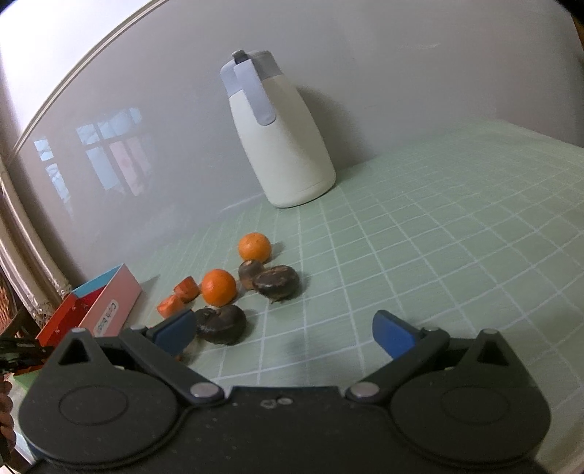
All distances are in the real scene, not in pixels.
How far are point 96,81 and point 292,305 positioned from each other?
2.191 ft

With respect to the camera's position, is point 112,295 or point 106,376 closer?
point 106,376

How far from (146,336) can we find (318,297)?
15.8 centimetres

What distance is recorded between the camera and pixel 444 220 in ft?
0.767

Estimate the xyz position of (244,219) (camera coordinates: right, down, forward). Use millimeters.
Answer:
(-76, -53, 489)

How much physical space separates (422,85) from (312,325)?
0.506 m

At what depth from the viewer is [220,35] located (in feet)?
1.301

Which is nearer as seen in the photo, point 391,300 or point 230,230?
point 391,300

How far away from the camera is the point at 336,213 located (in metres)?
0.352

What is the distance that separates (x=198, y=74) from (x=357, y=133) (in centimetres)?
33.8

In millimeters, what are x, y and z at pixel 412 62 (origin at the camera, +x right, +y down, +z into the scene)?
(249, -367, 397)

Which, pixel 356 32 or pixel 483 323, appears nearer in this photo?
pixel 483 323

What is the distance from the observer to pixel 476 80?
389 millimetres

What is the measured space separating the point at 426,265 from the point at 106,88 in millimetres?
697

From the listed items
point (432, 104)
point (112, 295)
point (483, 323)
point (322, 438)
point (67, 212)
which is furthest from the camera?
point (67, 212)

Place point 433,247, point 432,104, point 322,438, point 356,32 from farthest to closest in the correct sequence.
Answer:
point 432,104, point 356,32, point 433,247, point 322,438

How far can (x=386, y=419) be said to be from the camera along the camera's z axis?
4.6cm

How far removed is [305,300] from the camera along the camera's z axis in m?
0.229

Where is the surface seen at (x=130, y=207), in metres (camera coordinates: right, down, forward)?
(-0.382, -0.101, 0.584)

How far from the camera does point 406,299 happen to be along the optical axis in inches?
7.05

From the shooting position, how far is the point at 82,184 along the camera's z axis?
56.0cm

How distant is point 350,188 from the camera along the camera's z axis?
404 millimetres

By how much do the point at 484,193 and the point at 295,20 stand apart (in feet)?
1.461
